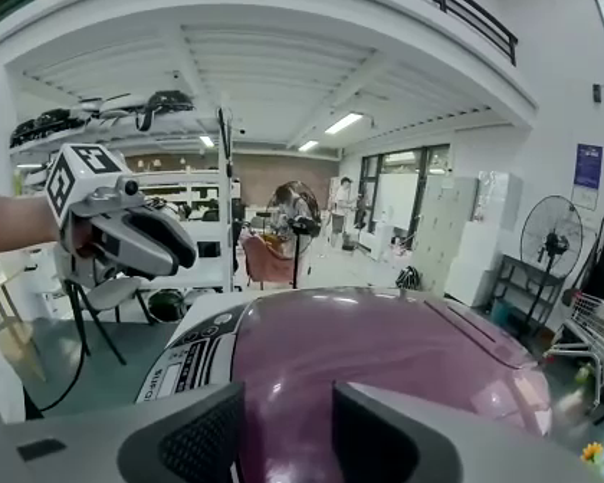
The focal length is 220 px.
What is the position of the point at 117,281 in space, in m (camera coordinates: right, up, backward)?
(-1.341, -0.239, -1.266)

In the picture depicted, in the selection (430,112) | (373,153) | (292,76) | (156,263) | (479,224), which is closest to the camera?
(156,263)

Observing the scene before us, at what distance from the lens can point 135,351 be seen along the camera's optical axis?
4.145 feet

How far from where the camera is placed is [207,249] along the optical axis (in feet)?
7.696

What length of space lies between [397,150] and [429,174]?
99.1 cm

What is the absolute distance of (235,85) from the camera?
2.869 meters

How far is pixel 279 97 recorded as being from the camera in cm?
336.0

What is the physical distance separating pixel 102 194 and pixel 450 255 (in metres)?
3.411

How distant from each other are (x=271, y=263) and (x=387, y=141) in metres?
4.212

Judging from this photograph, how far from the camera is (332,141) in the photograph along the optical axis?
5.416m

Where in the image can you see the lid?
[406,348]

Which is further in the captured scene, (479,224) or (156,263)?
(479,224)

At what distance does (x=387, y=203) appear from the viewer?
513.7 centimetres

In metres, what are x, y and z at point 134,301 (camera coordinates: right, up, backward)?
(-1.747, -0.565, -1.853)

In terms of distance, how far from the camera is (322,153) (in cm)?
558.9

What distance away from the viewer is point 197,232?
5.261ft

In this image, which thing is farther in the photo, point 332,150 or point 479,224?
point 332,150

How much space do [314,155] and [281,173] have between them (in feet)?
3.108
